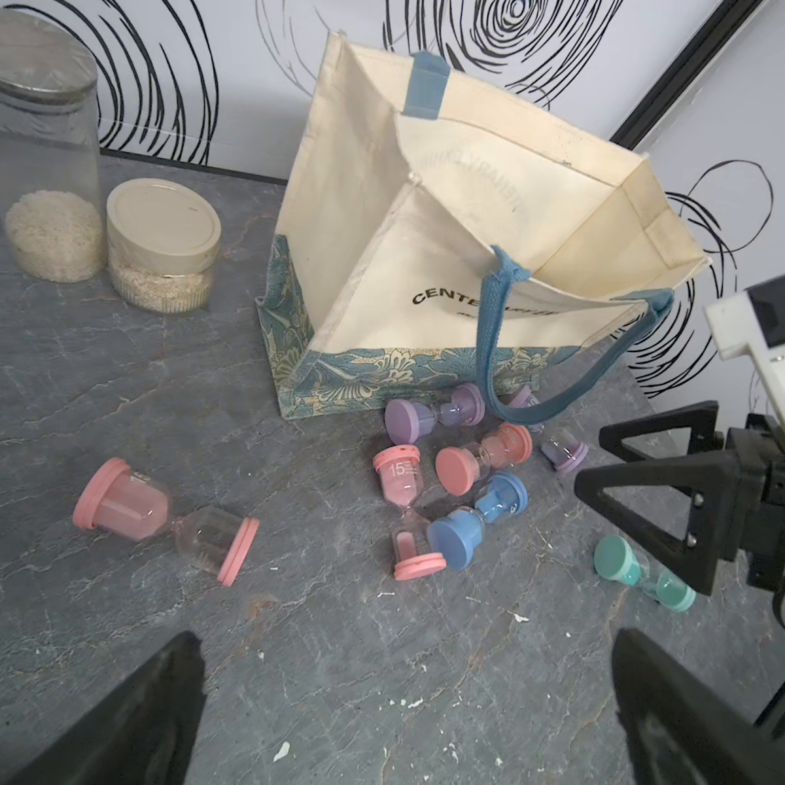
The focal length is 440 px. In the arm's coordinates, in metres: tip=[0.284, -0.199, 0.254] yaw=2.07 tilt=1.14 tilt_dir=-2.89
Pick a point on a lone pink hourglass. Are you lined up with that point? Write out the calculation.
Lone pink hourglass: at (166, 519)
Spot straight below the gripper: (223, 695)
Error right in the picture ≈ -0.060 m
Error up in the picture ≈ 0.097 m
Picture right, in the arm's axes = (cos(yaw), sin(yaw)) = (cos(2.07), sin(2.07)) = (-0.479, 0.878)
Picture up, in the arm's axes = (-sin(yaw), cos(yaw)) = (-0.878, -0.479)
Move = error right * picture right + error up * picture up = -0.060 * (-0.479, 0.878) + 0.097 * (-0.878, -0.479) = (-0.056, -0.099) m
New position = tip + move = (0.284, -0.199) + (-0.056, -0.099) = (0.228, -0.298) m
Distance to move = sqrt((-0.056)^2 + (-0.099)^2) = 0.114 m
Lined up (within 0.02 m)? 0.114 >= 0.02, so no
